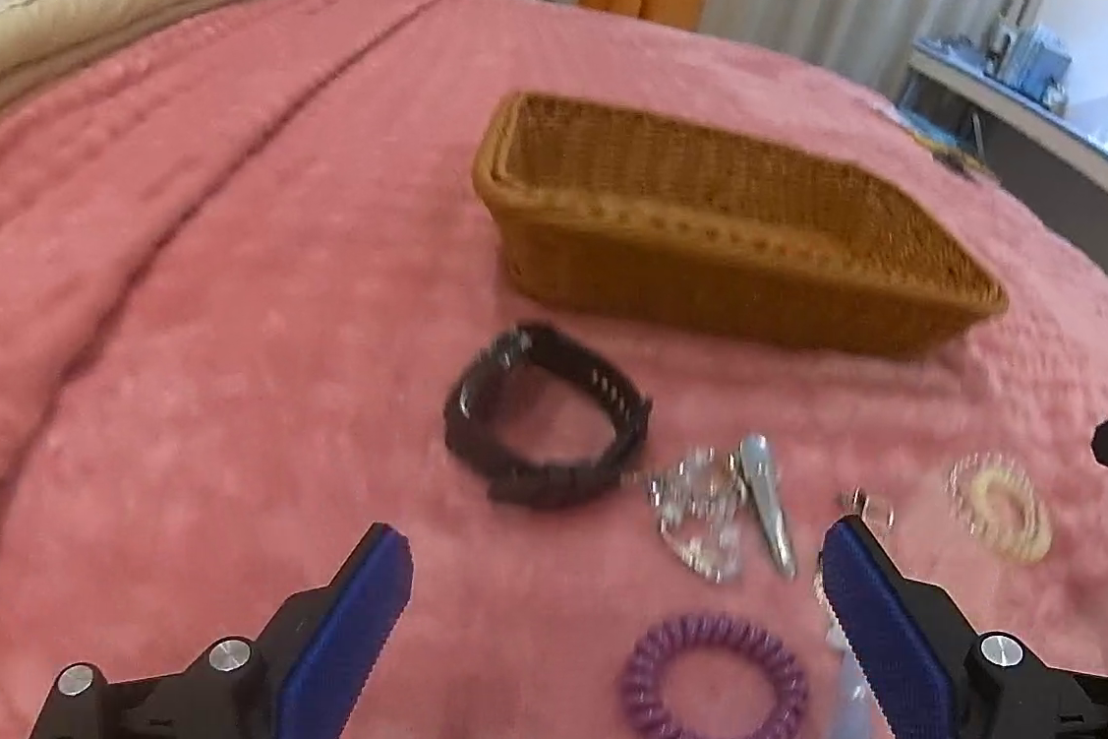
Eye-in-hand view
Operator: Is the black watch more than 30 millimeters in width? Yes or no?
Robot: Yes.
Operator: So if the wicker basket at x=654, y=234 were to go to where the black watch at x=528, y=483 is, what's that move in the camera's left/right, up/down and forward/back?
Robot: Left 42 millimeters, then down 88 millimeters, then back 46 millimeters.
